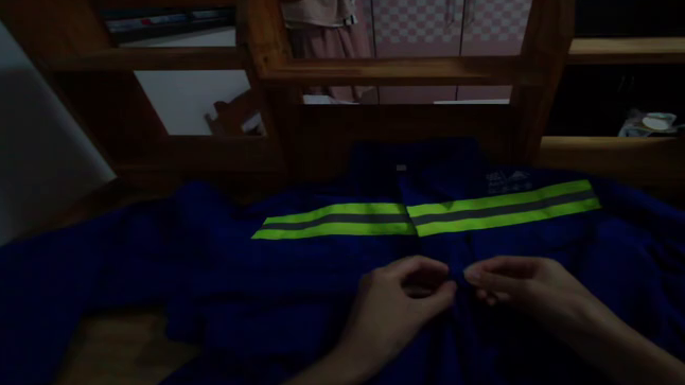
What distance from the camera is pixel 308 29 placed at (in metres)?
1.172

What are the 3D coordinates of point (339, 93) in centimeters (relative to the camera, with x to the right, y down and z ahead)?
(-1.3, -57.4, 137.1)

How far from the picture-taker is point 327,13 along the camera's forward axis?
3.553ft

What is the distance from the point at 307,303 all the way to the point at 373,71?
34.6 cm

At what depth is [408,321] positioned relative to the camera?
0.303 metres

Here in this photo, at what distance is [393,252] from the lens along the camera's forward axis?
16.29 inches

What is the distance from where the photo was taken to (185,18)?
100.5 cm

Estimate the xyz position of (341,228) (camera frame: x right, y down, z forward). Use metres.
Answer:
(0.002, 0.056, 0.443)

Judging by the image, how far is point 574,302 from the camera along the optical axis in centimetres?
26.6

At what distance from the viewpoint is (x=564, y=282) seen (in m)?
0.293

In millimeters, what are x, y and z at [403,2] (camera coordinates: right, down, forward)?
(256, -1088, 1212)

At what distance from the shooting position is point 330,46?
123.9 cm

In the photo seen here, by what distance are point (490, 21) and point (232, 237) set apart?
1505 mm

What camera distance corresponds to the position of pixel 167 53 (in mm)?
486
